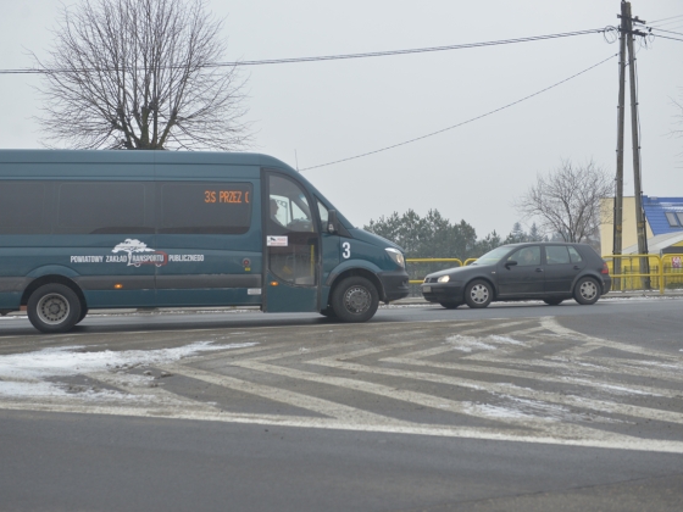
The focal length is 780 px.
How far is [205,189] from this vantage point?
40.1ft

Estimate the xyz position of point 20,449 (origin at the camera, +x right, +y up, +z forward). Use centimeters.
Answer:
(-195, -117, 472)

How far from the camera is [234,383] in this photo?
676 cm

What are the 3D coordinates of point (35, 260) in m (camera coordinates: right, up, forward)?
(-4.51, -0.06, 11.51)

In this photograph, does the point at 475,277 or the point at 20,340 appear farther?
the point at 475,277

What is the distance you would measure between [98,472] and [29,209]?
8322 millimetres

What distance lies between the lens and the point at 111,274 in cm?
1173

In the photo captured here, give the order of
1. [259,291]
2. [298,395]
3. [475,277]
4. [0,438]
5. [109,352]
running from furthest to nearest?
1. [475,277]
2. [259,291]
3. [109,352]
4. [298,395]
5. [0,438]

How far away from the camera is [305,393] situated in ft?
20.7

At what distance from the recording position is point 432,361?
7.91m

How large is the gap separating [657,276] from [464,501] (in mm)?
21992

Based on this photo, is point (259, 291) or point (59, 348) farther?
point (259, 291)

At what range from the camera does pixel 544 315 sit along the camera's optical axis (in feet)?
44.4

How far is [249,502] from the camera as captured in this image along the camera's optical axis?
3770mm

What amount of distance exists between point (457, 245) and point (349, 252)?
1980 centimetres

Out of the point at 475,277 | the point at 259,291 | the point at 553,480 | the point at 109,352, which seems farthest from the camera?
the point at 475,277

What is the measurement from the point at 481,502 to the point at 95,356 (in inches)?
221

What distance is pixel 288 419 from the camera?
5402mm

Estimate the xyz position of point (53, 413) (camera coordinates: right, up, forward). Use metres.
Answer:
(-2.07, -1.13, 5.59)

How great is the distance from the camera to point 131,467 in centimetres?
434

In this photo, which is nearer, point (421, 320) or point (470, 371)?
point (470, 371)

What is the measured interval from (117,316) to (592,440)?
45.9 feet

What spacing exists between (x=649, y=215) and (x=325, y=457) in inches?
2238
